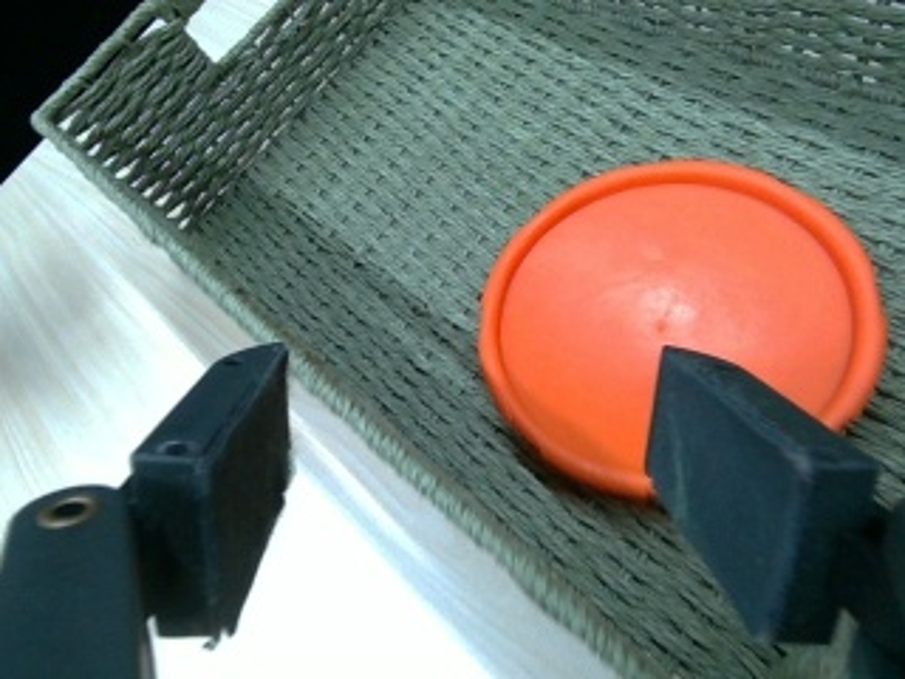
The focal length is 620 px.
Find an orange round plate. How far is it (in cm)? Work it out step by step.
Location: (677, 321)
Edges: (491, 385), (863, 250)
Span in pixels = √((863 − 491)² + (385 − 250)²) = 396 px
Physical span ≈ 14.7 cm
Distance from the camera = focal length × physical span / span in pixels = 620 × 14.7 / 396 = 23.0 cm
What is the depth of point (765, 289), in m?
0.235
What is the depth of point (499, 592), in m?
0.250
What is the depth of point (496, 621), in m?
0.247
